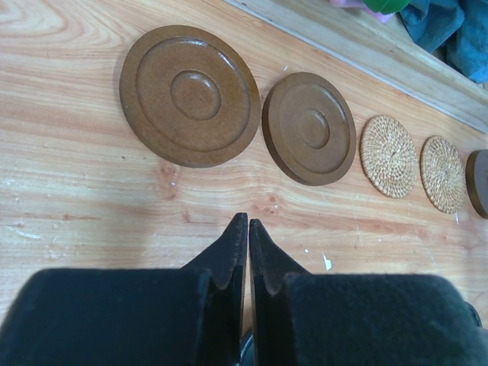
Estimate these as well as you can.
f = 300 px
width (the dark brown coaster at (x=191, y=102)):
10.7 centimetres.
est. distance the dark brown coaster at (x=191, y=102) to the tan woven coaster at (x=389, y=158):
23.7 centimetres.
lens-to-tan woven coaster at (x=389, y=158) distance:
34.0 centimetres.
